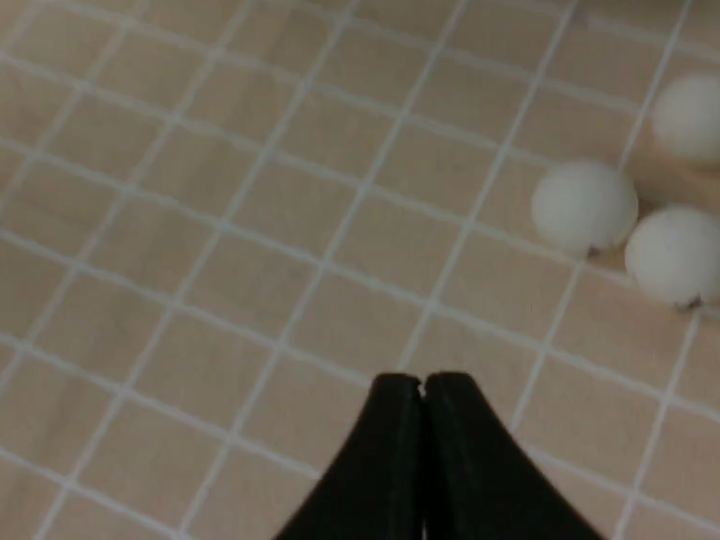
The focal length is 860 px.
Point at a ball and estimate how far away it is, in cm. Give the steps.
Position in the image: (584, 199)
Edge pixels: (536, 189), (633, 226)
Span in pixels = sqrt((633 - 536)**2 + (226 - 189)**2) = 104 px
Real span ~ 3.8 cm
Depth = focal length * real span / span in pixels = 860 * 3.8 / 104 = 31.4 cm
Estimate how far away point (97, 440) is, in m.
0.330
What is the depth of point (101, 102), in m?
0.392
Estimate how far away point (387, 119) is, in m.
0.378
